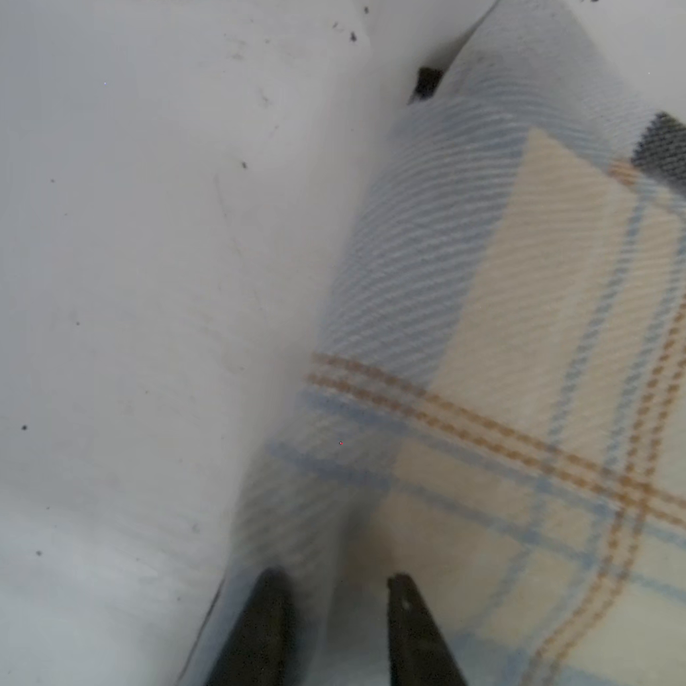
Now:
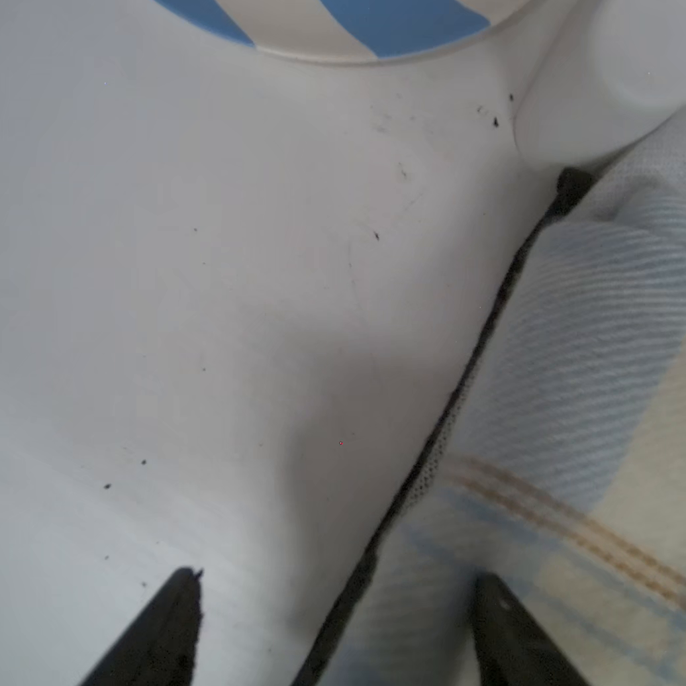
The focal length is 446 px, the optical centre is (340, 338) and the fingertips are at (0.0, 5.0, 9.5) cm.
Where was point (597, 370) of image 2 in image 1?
[420, 240]
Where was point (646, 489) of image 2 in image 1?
[487, 357]
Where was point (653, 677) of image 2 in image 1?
[520, 544]
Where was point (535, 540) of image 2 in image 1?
[386, 427]
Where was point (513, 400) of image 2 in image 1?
[345, 287]
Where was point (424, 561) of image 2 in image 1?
[277, 467]
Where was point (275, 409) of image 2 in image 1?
[157, 354]
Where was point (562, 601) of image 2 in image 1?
[422, 486]
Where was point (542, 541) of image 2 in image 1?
[393, 426]
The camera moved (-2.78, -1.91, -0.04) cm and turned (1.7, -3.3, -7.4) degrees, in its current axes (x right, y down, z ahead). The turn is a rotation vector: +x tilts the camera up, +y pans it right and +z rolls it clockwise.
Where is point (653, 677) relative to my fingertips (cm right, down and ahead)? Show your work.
Same point in image 1: (520, 544)
Lens distortion: small
With the camera's turn undone = (520, 544) rotated by (-1.7, 3.3, 7.4) degrees = (523, 590)
Disparity in x = 523 - 653 = -130 px
Pixels from centre = 523 - 340 = 183 px
Depth = (focal length * move right - pixels from centre * move ahead) / disparity = (446 * (-2.78) - 183 * (-0.04)) / (-130) = (-1239.88 - (-7.32)) / (-130) = -1232.56 / (-130) = 9.5 cm
Right of the camera ~ 6.7 cm
Down from the camera ~ 6.8 cm
Offset = (right, down, depth) - fingertips = (6.7, 6.8, 9.5) - (0.0, 5.0, 9.5) = (6.7, 1.8, 0.0) cm
If I closed now, would that point be between the fingertips? no
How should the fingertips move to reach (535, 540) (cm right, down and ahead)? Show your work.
Same point in image 1: (386, 427)
Lens distortion: small
With the camera's turn undone = (386, 427) rotated by (-1.7, 3.3, 7.4) degrees = (400, 448)
Disparity in x = 400 - 535 = -135 px
Pixels from centre = 400 - 340 = 60 px
Depth = (focal length * move right - pixels from centre * move ahead) / disparity = (446 * (-2.78) - 60 * (-0.04)) / (-135) = (-1239.88 - (-2.4)) / (-135) = -1237.48 / (-135) = 9.2 cm
Right of the camera ~ 4.0 cm
Down from the camera ~ 3.9 cm
Offset = (right, down, depth) - fingertips = (4.0, 3.9, 9.2) - (0.0, 5.0, 9.5) = (4.0, -1.1, -0.3) cm
If I closed now, would that point be between the fingertips? maybe
